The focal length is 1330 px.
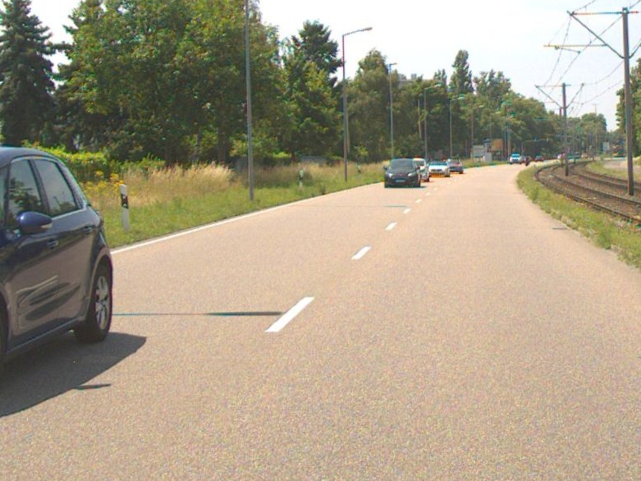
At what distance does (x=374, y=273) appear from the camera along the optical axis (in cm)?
1791

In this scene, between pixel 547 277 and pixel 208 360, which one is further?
pixel 547 277

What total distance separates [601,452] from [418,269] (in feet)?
38.4

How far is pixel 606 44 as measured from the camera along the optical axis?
53.2 metres

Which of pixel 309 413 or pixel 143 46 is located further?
pixel 143 46

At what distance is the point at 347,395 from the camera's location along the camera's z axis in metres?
8.71

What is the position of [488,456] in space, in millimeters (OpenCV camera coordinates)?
(867, 1066, 6859)

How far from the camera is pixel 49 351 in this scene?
407 inches

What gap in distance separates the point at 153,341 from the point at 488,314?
3.41 metres

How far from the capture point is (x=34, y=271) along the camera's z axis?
9849 millimetres

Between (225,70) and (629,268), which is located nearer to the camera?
(629,268)

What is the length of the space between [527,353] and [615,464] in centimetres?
389

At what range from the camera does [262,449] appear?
23.7 feet

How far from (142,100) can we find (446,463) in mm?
64265

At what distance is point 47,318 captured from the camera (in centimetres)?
1001

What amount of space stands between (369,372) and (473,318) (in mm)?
3529

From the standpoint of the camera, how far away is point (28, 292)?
9.54 metres

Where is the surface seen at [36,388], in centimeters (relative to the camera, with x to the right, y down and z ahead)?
(-187, 93, 925)

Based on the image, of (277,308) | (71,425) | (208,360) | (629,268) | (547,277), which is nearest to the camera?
(71,425)

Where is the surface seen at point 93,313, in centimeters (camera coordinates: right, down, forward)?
(-185, 56, 1127)

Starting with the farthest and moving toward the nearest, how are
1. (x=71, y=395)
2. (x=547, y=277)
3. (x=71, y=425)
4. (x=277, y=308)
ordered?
(x=547, y=277) > (x=277, y=308) > (x=71, y=395) > (x=71, y=425)

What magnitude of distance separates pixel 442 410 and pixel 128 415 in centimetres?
188

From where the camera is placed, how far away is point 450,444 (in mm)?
7202
